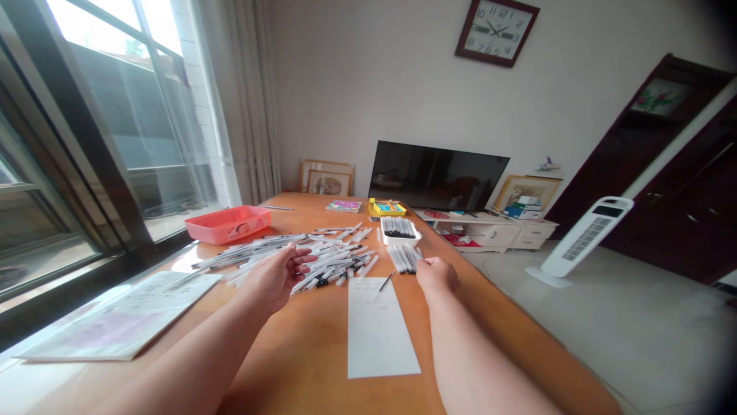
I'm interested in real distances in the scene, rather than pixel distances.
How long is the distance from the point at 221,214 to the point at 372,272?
0.56m

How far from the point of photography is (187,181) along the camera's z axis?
116.9 cm

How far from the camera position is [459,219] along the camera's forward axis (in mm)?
1897

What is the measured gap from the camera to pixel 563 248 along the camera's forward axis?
67.59 inches

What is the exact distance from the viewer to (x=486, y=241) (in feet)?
6.67

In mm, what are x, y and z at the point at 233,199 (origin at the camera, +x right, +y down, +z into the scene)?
(-857, -109, 1156)

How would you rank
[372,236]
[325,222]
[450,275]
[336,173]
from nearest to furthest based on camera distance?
[450,275]
[372,236]
[325,222]
[336,173]

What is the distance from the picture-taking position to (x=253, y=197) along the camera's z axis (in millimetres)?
1190

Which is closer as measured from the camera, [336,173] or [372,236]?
[372,236]

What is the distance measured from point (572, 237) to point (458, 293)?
2.02m

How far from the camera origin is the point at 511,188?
2.29 meters

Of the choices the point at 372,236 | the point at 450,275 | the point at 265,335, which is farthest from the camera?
the point at 372,236

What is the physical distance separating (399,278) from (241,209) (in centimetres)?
63.0

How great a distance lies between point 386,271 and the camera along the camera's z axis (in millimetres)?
474

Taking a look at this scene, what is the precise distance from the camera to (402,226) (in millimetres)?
697

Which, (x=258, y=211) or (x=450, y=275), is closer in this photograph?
(x=450, y=275)

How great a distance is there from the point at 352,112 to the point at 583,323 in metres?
3.40

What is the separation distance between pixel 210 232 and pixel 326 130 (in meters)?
1.57

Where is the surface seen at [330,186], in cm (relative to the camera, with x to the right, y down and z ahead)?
(-38.1, -33.9, 177.7)

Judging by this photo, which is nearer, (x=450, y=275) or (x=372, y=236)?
(x=450, y=275)

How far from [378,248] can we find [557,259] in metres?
2.10

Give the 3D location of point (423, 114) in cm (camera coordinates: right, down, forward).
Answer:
(45.8, -112.7, 159.5)

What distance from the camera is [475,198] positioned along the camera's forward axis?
2.80m
